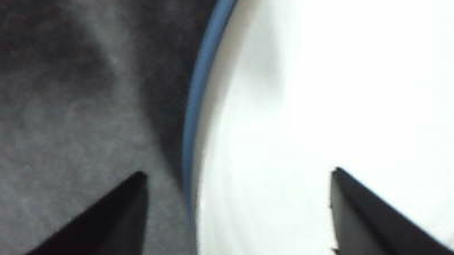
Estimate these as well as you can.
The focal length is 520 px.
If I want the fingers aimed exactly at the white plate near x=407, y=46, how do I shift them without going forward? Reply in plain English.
Slide 5.6cm right and 1.4cm up.

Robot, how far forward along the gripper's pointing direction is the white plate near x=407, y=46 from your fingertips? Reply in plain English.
About 6.1cm, forward only.

